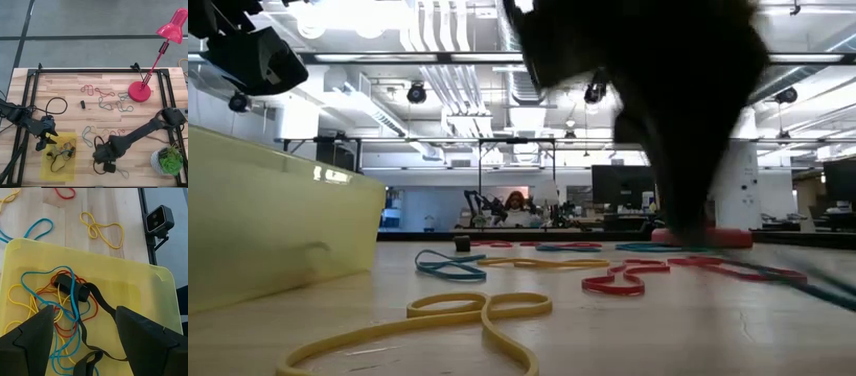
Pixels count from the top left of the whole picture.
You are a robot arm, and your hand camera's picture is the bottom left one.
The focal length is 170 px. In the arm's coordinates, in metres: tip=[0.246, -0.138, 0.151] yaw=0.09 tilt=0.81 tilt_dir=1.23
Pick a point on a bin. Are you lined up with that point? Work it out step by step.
Bin: pixel (131, 279)
Spot straight below the gripper: (35, 333)
Offset right in the picture ≈ 0.169 m
Offset up in the picture ≈ 0.102 m
Picture right, in the arm's axes = (cos(yaw), sin(yaw)) = (cos(0.09), sin(0.09)) = (0.996, 0.090)
Picture up, in the arm's axes = (-sin(yaw), cos(yaw)) = (-0.090, 0.996)
Move = offset right × picture right + offset up × picture up = 0.169 × (0.996, 0.090) + 0.102 × (-0.090, 0.996) = (0.159, 0.117) m
New position = tip + move = (0.246, -0.138) + (0.159, 0.117) = (0.405, -0.021) m
Distance to move = √(0.159² + 0.117²) = 0.197 m
Lined up (within 0.02 m)? 0.197 ≥ 0.02, so no
